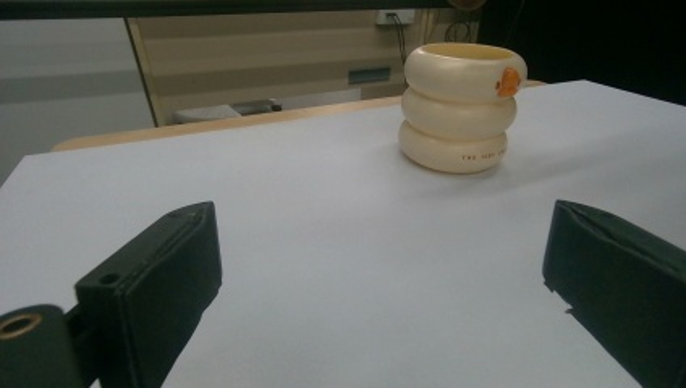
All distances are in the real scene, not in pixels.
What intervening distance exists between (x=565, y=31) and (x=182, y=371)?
4.452 ft

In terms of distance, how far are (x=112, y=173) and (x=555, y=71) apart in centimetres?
129.8

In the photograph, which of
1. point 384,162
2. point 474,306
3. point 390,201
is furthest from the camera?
point 384,162

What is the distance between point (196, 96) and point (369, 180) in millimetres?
1230

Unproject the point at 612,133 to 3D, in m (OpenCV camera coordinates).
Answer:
(0.313, -0.071, 0.405)

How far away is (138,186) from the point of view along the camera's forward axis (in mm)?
295

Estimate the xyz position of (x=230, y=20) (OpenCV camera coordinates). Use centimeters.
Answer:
(-40.4, -62.3, 124.9)

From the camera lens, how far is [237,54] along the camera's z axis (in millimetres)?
1318

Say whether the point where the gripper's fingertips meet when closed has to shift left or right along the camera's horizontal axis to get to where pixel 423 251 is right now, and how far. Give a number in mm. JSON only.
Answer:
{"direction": "right", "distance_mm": 42}

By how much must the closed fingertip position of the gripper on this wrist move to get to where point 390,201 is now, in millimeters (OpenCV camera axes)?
(28, -2, 167)

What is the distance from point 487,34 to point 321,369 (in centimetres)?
159.7

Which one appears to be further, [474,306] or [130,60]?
[130,60]

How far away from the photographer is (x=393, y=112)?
0.460m

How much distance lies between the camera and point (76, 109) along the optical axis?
45.18 inches

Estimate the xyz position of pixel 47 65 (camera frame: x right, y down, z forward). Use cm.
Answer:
(-90.3, -39.4, 106.4)

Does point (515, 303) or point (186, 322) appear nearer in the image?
point (186, 322)

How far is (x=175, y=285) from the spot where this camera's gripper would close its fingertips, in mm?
62

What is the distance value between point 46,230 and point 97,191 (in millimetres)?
52

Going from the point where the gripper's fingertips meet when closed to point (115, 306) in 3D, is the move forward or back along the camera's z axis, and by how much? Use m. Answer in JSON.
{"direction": "back", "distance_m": 0.057}

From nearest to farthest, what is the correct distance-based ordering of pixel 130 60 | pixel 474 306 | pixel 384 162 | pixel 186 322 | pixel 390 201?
pixel 186 322 → pixel 474 306 → pixel 390 201 → pixel 384 162 → pixel 130 60

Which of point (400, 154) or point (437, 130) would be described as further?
point (400, 154)

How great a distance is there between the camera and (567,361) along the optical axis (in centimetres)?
16.5

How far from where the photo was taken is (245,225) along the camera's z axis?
0.824ft

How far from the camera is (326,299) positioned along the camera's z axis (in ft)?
0.641

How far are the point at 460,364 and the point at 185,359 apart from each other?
12.9cm

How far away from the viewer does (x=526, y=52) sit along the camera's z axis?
1.276 meters

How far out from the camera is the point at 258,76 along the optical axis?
1.395 meters
